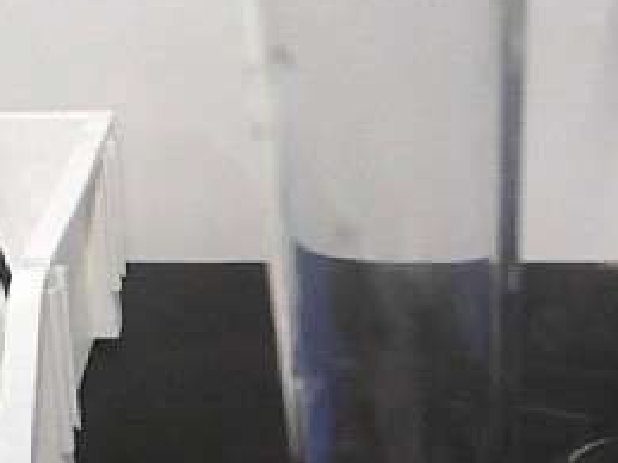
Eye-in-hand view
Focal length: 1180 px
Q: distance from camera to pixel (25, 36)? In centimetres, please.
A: 64.8cm
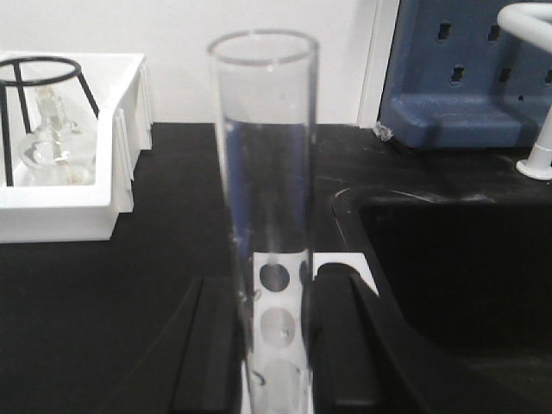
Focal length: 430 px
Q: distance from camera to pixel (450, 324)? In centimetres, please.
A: 57.4cm
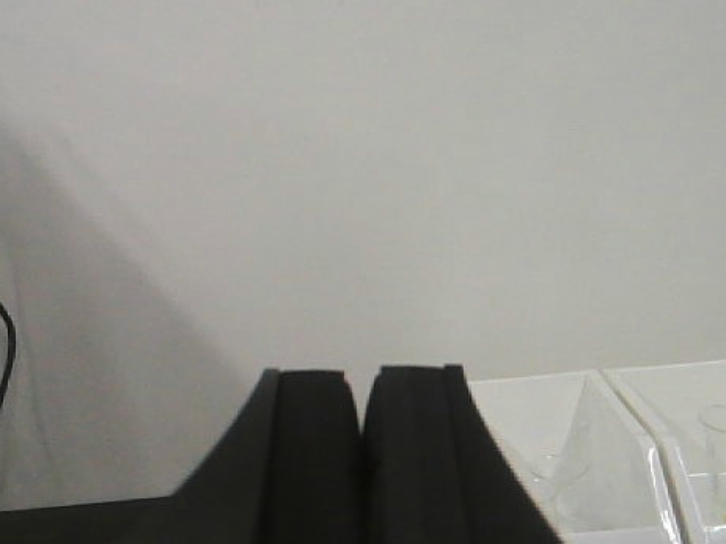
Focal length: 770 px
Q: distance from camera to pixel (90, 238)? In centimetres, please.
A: 84.7cm
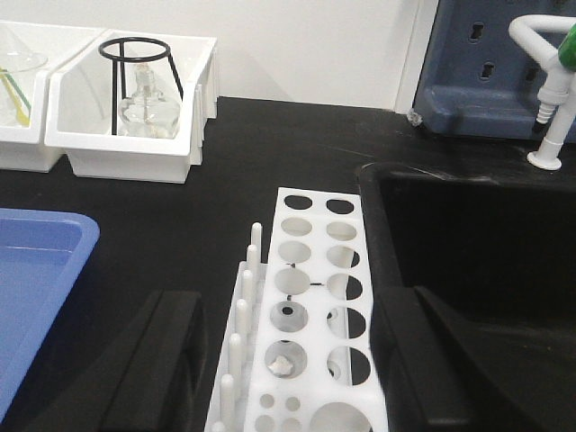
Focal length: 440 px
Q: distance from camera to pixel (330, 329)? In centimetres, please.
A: 27.3cm
